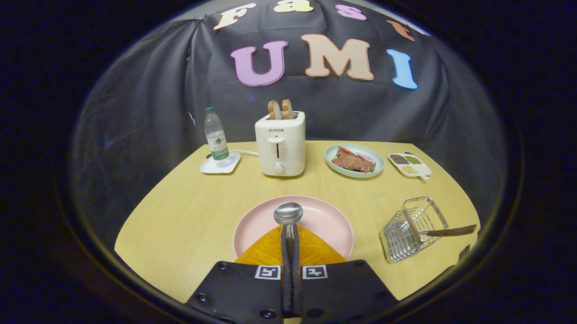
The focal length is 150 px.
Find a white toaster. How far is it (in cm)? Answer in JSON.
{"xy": [279, 133], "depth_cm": 34.0}
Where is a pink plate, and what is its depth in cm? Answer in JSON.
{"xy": [323, 219], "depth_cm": 27.4}
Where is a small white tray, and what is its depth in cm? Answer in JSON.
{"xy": [209, 168], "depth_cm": 47.6}
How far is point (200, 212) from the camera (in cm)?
29.6
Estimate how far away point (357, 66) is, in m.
0.495
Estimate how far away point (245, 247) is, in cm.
21.4
